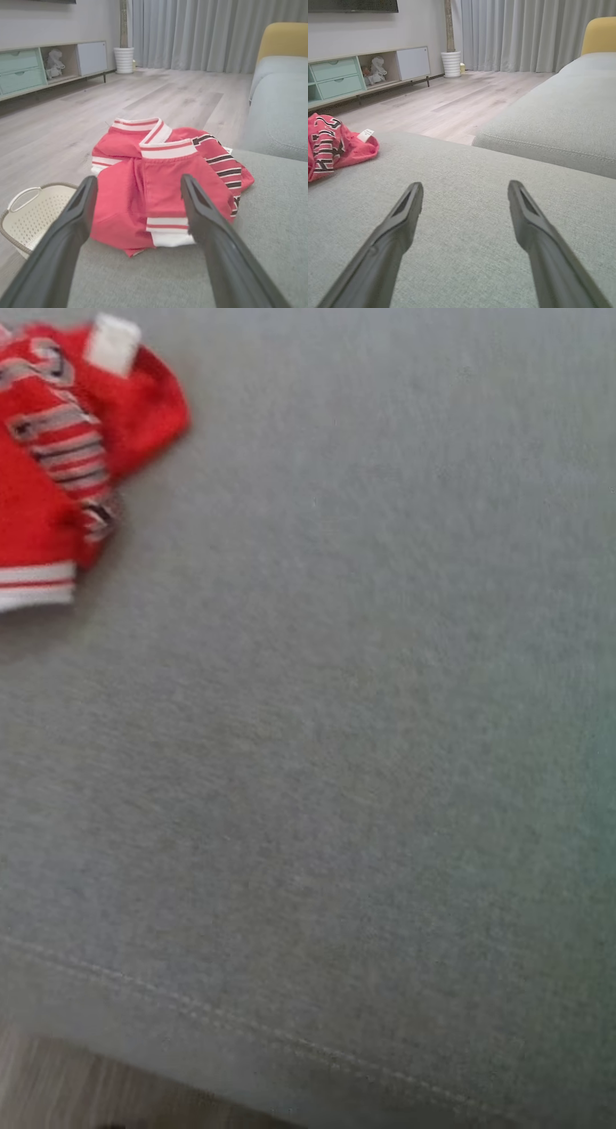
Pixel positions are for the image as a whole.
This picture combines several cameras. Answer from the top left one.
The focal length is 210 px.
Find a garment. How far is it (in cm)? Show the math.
Position in the image: (163, 188)
Edges: (172, 128), (172, 246)
Apparent span = 246 − 128 = 118 px
Physical span ≈ 13.4 cm
Distance from the camera = focal length × physical span / apparent span = 210 × 13.4 / 118 = 23.8 cm
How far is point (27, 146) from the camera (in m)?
1.27
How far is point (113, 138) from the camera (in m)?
0.31
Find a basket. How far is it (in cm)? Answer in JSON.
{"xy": [34, 213], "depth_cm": 68.1}
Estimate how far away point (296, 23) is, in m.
2.13
